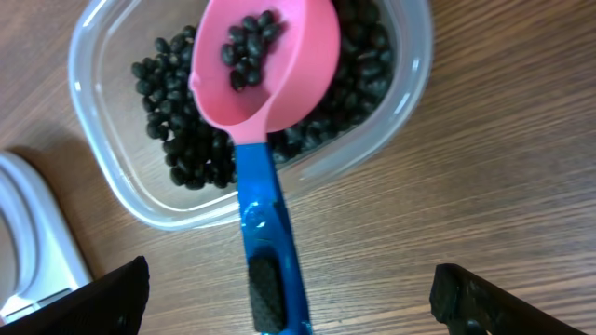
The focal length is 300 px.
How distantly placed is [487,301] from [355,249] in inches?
4.71

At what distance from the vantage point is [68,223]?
0.969 ft

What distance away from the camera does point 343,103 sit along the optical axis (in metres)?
0.137

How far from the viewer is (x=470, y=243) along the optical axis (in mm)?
164

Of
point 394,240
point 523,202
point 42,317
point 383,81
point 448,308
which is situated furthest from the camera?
point 394,240

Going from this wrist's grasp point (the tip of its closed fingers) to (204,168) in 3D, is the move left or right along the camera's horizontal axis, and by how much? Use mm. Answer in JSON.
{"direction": "left", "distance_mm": 51}

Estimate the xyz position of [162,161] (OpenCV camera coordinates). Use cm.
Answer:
(-10.4, -0.4, 23.6)

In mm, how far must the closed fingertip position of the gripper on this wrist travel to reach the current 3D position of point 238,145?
54

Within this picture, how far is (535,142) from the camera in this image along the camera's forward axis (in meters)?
0.146

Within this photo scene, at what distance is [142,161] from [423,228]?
214mm

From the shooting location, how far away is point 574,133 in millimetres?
139

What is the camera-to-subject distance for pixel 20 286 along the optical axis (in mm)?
274

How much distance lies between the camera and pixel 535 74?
14.1 cm

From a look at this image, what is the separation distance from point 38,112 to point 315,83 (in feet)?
0.987

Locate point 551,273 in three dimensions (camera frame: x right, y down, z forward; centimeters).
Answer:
(13.1, 5.4, 15.2)

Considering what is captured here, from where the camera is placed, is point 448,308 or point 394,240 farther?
point 394,240

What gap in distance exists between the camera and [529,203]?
0.151m

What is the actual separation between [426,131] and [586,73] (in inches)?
2.74

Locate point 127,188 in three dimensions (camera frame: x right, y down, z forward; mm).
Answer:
(-84, 11, 151)

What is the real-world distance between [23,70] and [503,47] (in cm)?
38.4

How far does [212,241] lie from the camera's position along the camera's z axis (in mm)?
231

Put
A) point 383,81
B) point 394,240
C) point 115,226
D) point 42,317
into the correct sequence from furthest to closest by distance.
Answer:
point 115,226
point 394,240
point 383,81
point 42,317

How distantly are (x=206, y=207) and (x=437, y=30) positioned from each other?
144mm

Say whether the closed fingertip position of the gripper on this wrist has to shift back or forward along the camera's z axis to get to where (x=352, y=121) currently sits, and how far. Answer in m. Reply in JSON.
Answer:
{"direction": "forward", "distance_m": 0.041}

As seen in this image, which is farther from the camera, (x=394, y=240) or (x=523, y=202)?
(x=394, y=240)

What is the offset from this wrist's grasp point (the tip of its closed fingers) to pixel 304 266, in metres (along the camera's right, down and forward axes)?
(0.006, 0.033, 0.110)

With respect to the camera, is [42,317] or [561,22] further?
[561,22]
